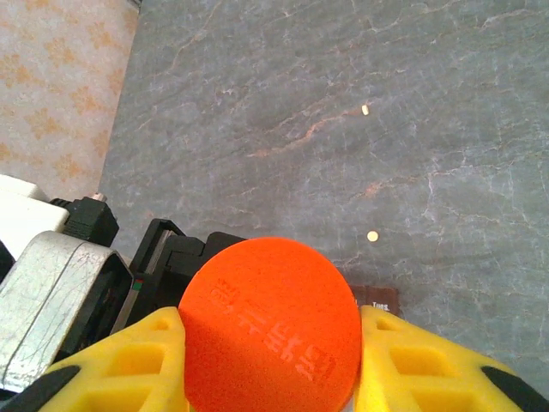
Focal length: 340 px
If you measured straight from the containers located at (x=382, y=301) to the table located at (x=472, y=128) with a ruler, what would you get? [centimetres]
19.6
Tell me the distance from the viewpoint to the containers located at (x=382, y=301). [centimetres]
33.2
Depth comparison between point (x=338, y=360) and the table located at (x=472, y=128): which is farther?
table located at (x=472, y=128)
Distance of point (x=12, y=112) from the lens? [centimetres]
59.2
